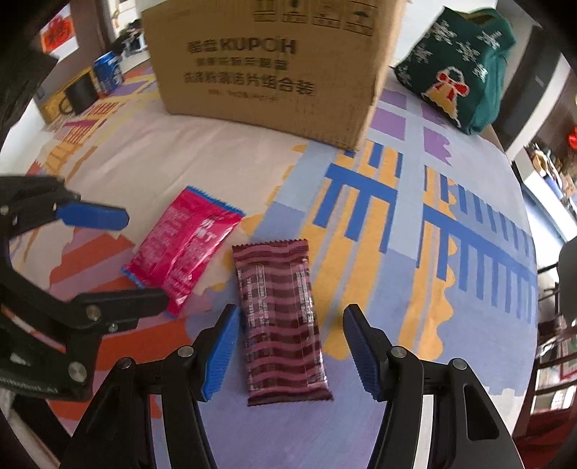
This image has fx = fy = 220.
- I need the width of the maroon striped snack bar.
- 40 mm
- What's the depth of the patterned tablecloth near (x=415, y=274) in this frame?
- 136 mm
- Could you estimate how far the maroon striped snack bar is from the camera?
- 112 mm
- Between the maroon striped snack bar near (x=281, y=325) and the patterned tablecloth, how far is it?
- 96 mm
